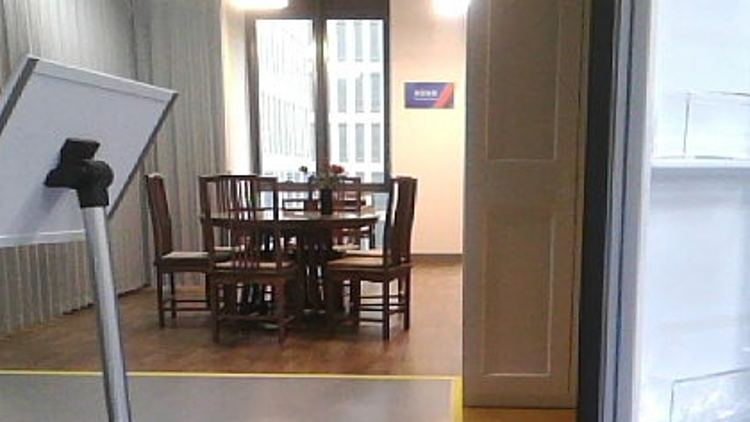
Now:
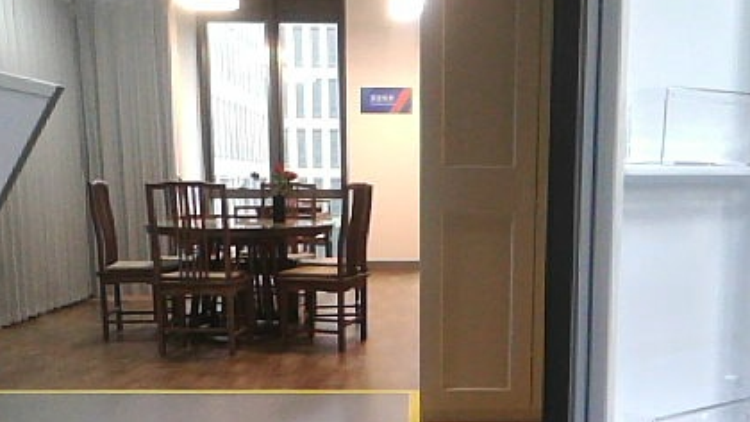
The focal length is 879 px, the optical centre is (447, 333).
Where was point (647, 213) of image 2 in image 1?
[672, 202]
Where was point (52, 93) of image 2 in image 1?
[170, 99]
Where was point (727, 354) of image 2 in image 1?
[745, 329]
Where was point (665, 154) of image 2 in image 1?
[687, 149]
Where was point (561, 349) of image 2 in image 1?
[595, 320]
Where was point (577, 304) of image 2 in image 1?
[609, 281]
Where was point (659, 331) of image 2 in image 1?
[682, 306]
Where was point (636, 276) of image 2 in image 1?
[662, 257]
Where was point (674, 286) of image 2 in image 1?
[696, 267]
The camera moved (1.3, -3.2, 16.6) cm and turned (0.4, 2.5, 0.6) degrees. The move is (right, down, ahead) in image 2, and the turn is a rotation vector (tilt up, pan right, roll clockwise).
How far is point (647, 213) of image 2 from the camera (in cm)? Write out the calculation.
Match in image 1: (672, 202)
Lens distortion: small
Without the rotation = (672, 202) rotated by (-0.4, -2.5, -0.6) degrees = (630, 207)
Parallax in x = 630 - 647 = -17 px
Pixels from centre = 630 - 447 = 183 px
Depth = (focal length × move right - pixels from centre × move ahead) / parallax = (879 × 1.3 - 183 × 16.6) / (-17) = (1142.7 - 3037.8) / (-17) = -1895.1 / (-17) = 111.5 cm
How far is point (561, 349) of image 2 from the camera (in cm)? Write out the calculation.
Match in image 1: (595, 320)
Lens distortion: small
Without the rotation = (595, 320) rotated by (-0.4, -2.5, -0.6) degrees = (556, 325)
Parallax in y = 325 - 349 = -24 px
Pixels from centre = 325 - 333 = -8 px
Depth = (focal length × move down - pixels from centre × move ahead) / parallax = (879 × (-3.2) - (-8) × 16.6) / (-24) = (-2812.8 - (-132.8)) / (-24) = -2680 / (-24) = 111.7 cm
